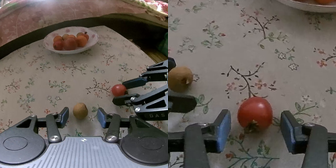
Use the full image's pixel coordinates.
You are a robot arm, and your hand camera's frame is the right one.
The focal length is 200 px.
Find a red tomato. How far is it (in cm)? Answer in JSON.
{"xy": [254, 112], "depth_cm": 13.5}
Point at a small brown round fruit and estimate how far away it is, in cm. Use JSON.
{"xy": [179, 77], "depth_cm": 18.1}
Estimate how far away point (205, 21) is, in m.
0.27
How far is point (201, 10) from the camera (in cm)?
28.4
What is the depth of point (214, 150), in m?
0.09
